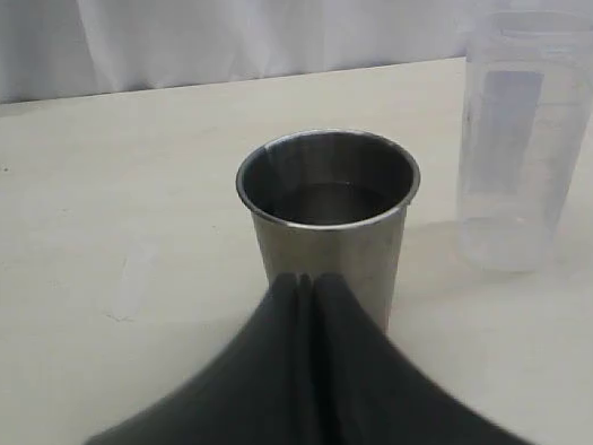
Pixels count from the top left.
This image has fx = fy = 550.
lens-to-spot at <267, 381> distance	7 centimeters.
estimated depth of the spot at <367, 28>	64 centimeters.
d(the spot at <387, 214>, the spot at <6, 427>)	24 centimeters.
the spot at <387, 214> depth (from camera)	24 centimeters.
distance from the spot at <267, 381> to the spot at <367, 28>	62 centimeters.
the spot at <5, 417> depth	33 centimeters.
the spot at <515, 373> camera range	31 centimeters.
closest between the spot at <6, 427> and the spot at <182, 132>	The spot at <6, 427>.
